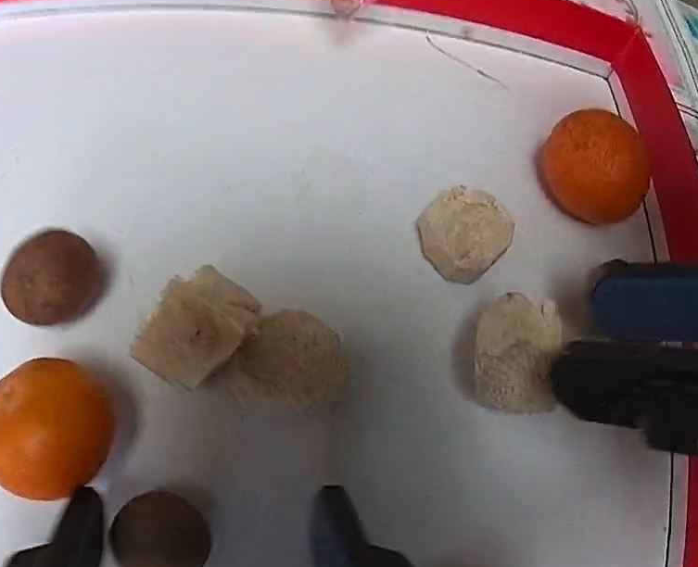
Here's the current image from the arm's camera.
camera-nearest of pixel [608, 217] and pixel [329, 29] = Pixel [608, 217].
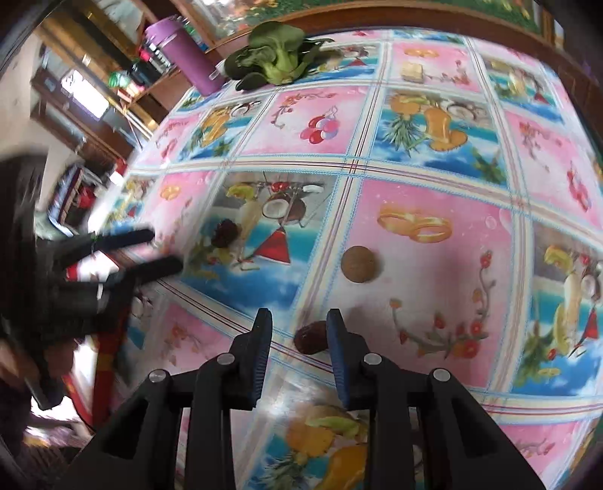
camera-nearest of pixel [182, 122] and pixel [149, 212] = Pixel [149, 212].
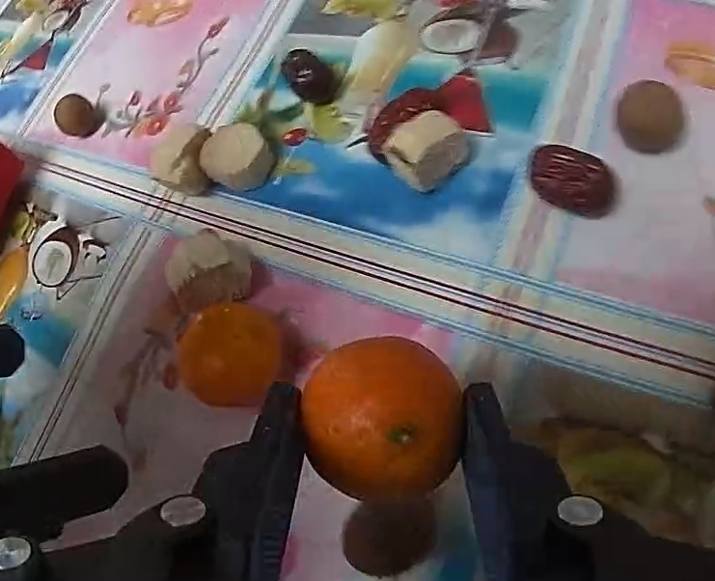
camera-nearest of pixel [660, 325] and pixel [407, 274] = Pixel [660, 325].
